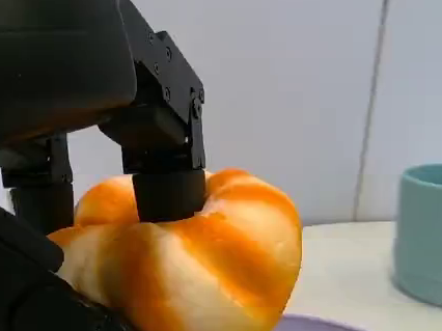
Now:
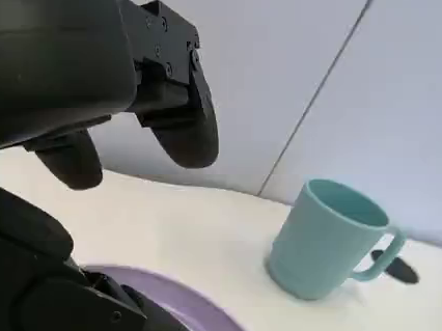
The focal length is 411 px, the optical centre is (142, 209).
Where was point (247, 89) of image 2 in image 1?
[298, 114]
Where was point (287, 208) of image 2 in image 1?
[391, 223]
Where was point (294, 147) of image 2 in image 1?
[372, 156]
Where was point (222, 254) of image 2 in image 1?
[336, 284]
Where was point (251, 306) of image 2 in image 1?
[395, 329]
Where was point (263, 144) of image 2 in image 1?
[336, 164]
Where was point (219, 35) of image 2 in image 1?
[250, 73]
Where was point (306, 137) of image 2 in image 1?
[381, 141]
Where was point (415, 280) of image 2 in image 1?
out of view
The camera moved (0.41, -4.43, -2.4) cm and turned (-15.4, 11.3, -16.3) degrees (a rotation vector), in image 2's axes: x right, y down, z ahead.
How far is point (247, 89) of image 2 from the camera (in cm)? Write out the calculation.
Same point in image 1: (298, 114)
Lens distortion: small
Corrected for the turn = (298, 114) rotated by (15.4, -11.3, 16.3) degrees = (257, 38)
Shift in y = 38 - 89 = -51 px
Pixels from centre = 38 - 209 = -171 px
Depth = (focal length * move down - pixels from centre * move ahead) / shift = (411 * (-4.43) - (-171) * (-2.4)) / (-51) = (-1820.73 - 410.4) / (-51) = -2231.13 / (-51) = 43.7 cm
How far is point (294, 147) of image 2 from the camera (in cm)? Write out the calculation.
Same point in image 1: (372, 156)
Lens distortion: small
Corrected for the turn = (372, 156) rotated by (15.4, -11.3, 16.3) degrees = (304, 104)
Shift in y = 104 - 147 = -43 px
Pixels from centre = 104 - 209 = -105 px
Depth = (focal length * move down - pixels from centre * move ahead) / shift = (411 * (-4.43) - (-105) * (-2.4)) / (-43) = (-1820.73 - 252) / (-43) = -2072.73 / (-43) = 48.2 cm
